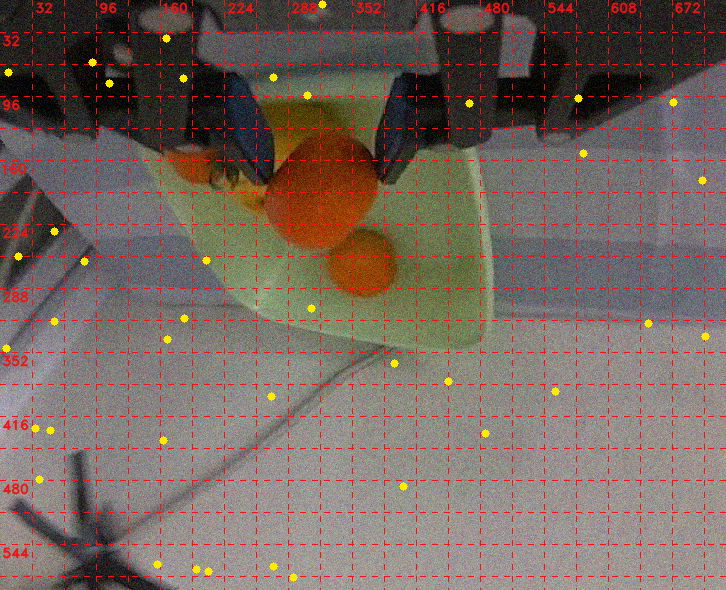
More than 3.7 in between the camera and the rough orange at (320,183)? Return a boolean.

true

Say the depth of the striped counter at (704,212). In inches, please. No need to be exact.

Its depth is about 8 in.

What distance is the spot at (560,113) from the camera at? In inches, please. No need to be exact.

Depth: 3 in.

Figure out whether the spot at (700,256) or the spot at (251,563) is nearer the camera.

Pretty sure it's the spot at (700,256).

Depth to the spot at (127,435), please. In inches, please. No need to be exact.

Approximately 15 in.

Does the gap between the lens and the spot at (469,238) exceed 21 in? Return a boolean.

false

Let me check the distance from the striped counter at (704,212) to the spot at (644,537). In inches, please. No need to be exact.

Roughly 6 in.

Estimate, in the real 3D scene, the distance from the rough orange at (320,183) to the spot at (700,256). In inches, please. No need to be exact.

It's about 8 in.

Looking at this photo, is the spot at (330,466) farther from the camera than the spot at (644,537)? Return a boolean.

true

